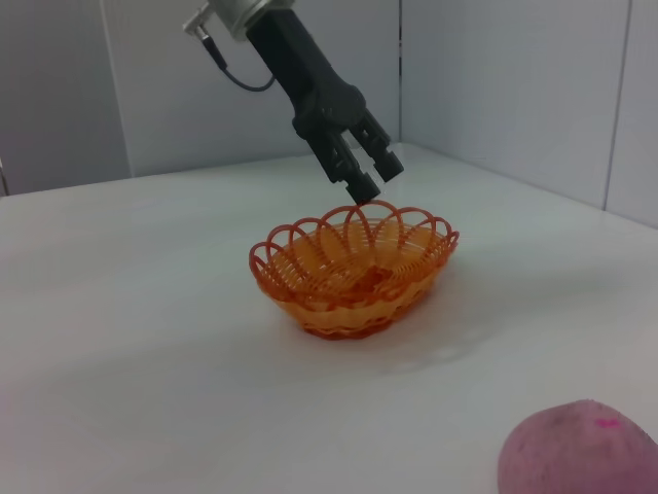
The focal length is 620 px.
Q1. Find the distance between the grey wall at (515, 92) and the spot at (372, 268). Give it in mm.
A1. About 336 millimetres, straight-line.

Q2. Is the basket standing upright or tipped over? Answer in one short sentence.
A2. The basket is standing upright.

Q3. Checking: how far is the spot at (4, 388) from my camera right now (mm)?
A3. That's 358 millimetres.

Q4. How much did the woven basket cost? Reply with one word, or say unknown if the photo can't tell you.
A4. Unknown

Q5. How far does the grey wall at (515, 92) lie from the point of view of this shot (mm)?
A5. 684 millimetres, roughly.

Q6. Verify: the spot at (377, 94) has smaller depth from the camera than the spot at (372, 268). Reply YES or NO.
A6. NO

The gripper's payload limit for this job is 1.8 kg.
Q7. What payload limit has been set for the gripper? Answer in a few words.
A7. 1.8 kg

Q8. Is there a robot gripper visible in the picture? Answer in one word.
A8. Yes

